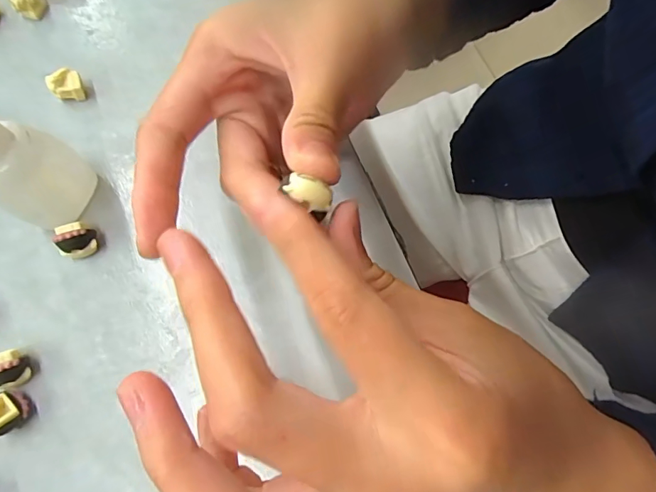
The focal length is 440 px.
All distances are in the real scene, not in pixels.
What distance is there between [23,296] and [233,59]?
0.469ft

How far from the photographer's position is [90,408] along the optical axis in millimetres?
185

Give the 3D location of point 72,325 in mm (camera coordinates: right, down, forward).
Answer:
(-113, 35, 195)

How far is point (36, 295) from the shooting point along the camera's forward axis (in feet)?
0.652

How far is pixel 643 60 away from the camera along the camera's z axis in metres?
0.216

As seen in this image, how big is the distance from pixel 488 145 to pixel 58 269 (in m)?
0.323

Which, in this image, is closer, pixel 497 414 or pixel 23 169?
pixel 497 414

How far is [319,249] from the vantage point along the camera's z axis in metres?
0.114

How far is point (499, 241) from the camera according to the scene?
362 millimetres

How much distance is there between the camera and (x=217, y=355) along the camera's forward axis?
3.88 inches

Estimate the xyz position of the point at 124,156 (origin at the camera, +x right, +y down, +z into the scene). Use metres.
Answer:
(-0.101, -0.044, 0.218)

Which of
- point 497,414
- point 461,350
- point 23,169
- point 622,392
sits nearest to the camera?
point 497,414

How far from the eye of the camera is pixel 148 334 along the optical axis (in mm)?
194

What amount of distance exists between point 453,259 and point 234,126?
290mm

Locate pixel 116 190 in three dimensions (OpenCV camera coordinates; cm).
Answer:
(-10.3, -2.7, 21.5)

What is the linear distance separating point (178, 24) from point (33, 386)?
0.193m

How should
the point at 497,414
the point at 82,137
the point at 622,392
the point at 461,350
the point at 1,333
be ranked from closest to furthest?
the point at 497,414 → the point at 461,350 → the point at 1,333 → the point at 82,137 → the point at 622,392

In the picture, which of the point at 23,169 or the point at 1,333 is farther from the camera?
the point at 1,333

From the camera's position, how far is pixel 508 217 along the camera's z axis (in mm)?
354

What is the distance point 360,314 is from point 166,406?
5.0 cm

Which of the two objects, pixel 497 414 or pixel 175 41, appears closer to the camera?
pixel 497 414

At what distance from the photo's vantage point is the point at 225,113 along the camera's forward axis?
0.163 metres
